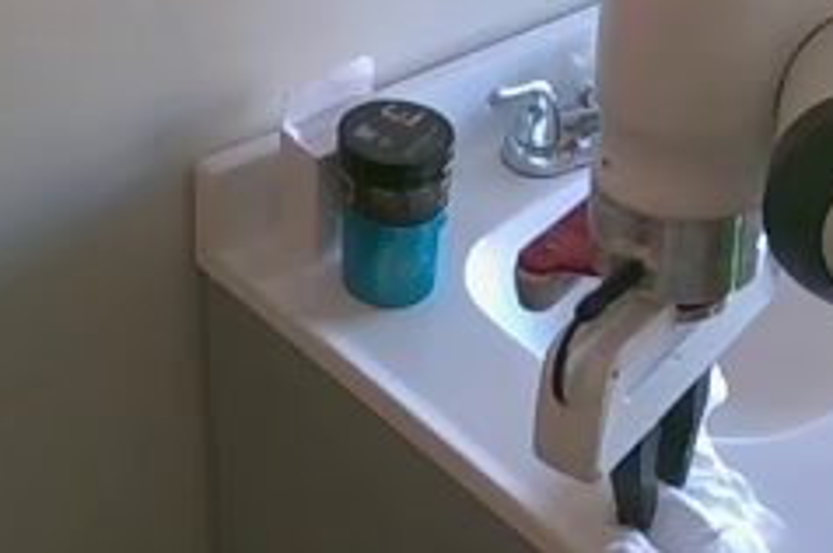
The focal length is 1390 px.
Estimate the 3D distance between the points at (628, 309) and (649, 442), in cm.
9.9
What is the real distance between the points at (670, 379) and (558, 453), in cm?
7.5
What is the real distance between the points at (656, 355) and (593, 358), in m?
0.06
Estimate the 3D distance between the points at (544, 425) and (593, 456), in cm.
2.8
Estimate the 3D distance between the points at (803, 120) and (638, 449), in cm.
23.0
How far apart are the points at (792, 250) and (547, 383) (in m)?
0.15
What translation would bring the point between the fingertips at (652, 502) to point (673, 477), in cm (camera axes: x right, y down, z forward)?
1.3, -1.3, 0.7
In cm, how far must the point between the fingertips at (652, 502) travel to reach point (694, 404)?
6.9
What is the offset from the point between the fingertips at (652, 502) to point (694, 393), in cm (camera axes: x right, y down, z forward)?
2.0, -6.3, -3.8
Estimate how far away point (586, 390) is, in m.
0.64
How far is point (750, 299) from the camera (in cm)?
75.3
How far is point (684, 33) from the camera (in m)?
0.57
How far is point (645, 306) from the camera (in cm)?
65.6
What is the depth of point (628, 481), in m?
0.75
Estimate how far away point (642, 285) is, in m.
0.65
